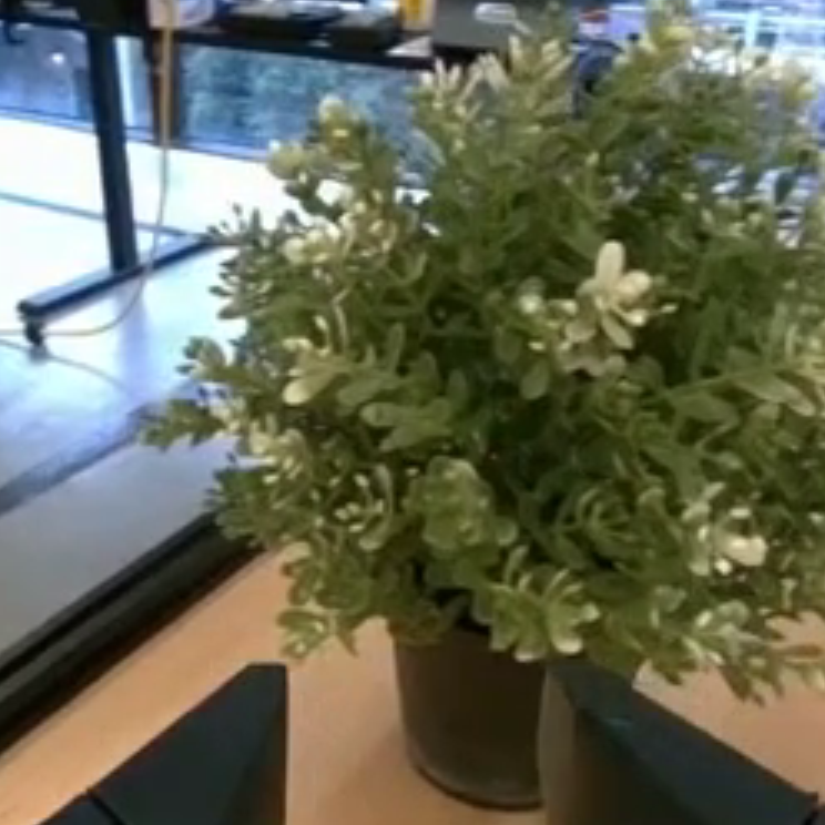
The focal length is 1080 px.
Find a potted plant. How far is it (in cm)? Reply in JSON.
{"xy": [563, 414], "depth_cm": 23.1}
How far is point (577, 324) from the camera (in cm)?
21.1
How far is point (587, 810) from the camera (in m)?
0.090
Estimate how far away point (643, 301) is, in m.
0.213
